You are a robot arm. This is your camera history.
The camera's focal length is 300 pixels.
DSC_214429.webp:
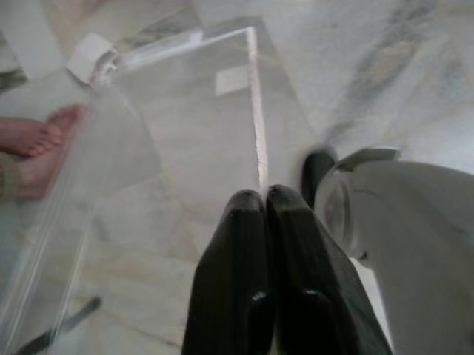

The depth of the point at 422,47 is 0.600 meters.
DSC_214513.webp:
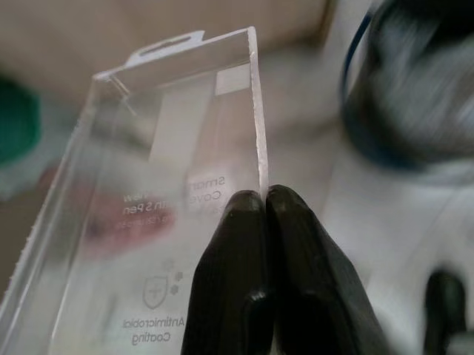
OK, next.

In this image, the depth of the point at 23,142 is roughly 0.838 meters.
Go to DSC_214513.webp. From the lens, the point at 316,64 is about 0.832 meters away.
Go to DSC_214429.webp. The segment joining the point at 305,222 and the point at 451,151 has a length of 0.660 meters.
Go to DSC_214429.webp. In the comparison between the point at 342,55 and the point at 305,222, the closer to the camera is the point at 305,222.
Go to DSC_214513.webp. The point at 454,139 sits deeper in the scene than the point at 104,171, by 0.268 meters.
